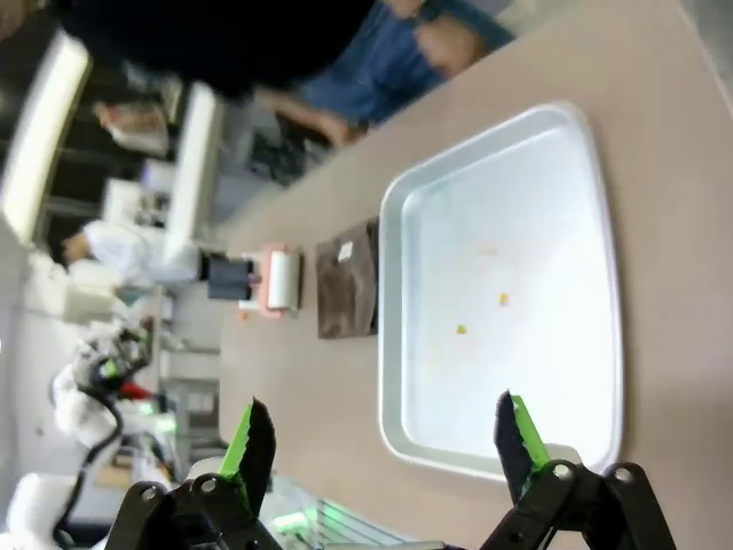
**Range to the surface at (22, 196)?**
158.4 in

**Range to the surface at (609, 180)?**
12.8 in

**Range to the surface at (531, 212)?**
15.5 in

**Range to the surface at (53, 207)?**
176.3 in

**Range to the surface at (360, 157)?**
25.9 in

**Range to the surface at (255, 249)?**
38.6 in

